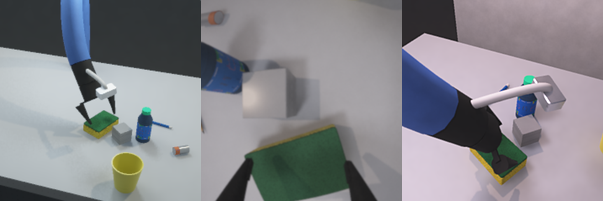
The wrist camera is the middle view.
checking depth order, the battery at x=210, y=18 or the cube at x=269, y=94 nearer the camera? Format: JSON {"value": "cube"}
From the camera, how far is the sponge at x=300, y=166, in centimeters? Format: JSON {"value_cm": 14.9}
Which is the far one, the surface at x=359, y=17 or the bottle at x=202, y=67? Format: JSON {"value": "surface at x=359, y=17"}
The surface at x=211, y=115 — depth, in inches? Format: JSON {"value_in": 8.3}
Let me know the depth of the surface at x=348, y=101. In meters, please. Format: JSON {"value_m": 0.179}
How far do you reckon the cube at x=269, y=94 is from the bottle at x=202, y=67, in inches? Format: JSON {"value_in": 2.8}
